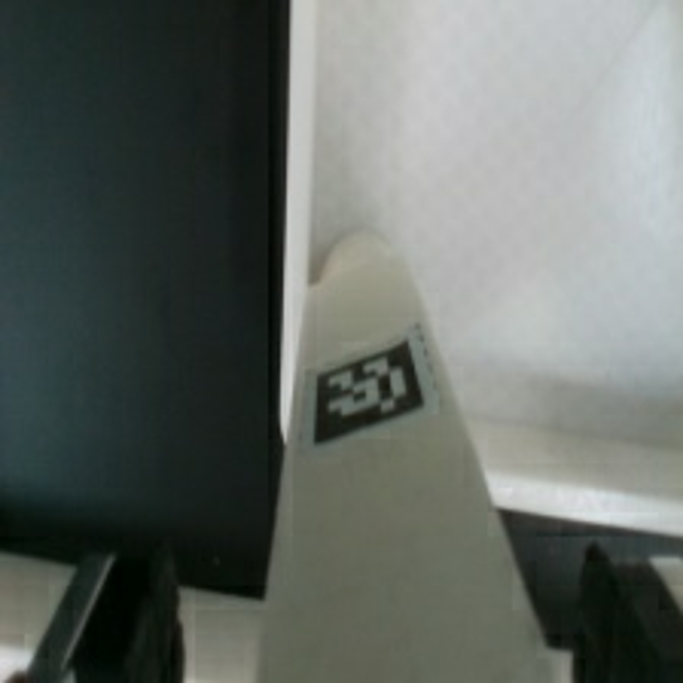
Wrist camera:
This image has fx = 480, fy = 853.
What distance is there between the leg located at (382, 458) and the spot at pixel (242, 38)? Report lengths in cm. 11.3 centimeters
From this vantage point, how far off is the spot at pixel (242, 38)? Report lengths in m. 0.159 meters
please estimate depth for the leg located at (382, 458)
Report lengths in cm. 7.7 centimeters
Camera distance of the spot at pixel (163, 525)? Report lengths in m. 0.188 meters
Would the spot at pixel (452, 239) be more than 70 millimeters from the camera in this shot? Yes
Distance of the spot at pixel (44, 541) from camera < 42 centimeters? Yes
